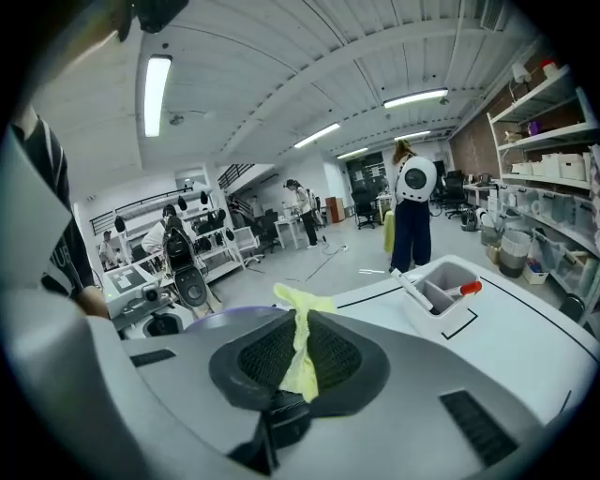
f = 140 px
the person at [412, 215] observed depth: 1.22 metres.
depth of pixel [340, 248]: 2.81 metres.
sensor-to-pixel [412, 233] distance: 1.31 metres.
